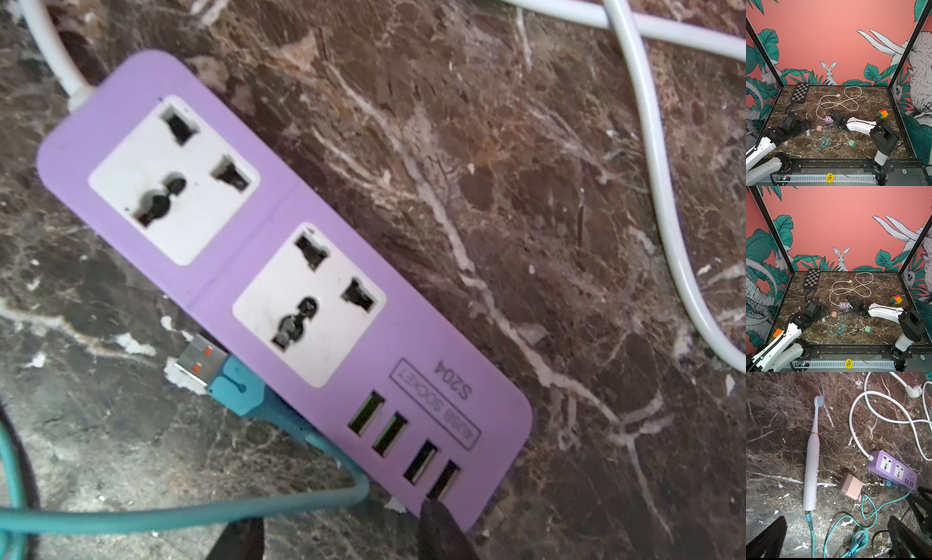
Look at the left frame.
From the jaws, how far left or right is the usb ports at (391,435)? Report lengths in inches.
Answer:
Right by 0.6 inches.
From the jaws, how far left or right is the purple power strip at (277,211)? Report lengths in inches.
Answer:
Left by 0.7 inches.
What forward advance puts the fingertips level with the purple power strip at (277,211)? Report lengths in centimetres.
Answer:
5.1 centimetres.
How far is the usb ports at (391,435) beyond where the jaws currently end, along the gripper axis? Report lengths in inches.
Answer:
1.1 inches.
